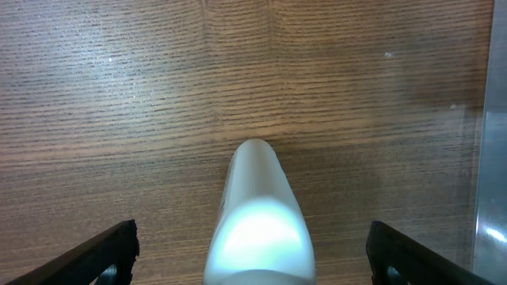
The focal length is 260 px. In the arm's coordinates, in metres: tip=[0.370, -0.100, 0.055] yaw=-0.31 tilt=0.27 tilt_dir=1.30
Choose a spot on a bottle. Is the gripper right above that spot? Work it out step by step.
Bottle: at (257, 214)
Spot straight below the gripper: (253, 178)
Offset right in the image ≈ 0.002 m
Offset up in the image ≈ 0.021 m (measured parallel to the ground, though from here the point appears below the landing spot)
Image right, in the arm's axes = (cos(yaw), sin(yaw)) = (cos(-0.31), sin(-0.31)) = (0.952, -0.305)
Image up, in the arm's axes = (-sin(yaw), cos(yaw)) = (0.305, 0.952)
Move = offset right * image right + offset up * image up = 0.002 * (0.952, -0.305) + 0.021 * (0.305, 0.952) = (0.008, 0.019) m
Target = tip + move = (0.370, -0.100) + (0.008, 0.019) = (0.378, -0.081) m
Length of the move = sqrt(0.008^2 + 0.019^2) = 0.021 m
Lined up (within 0.02 m)? 0.021 >= 0.02, so no
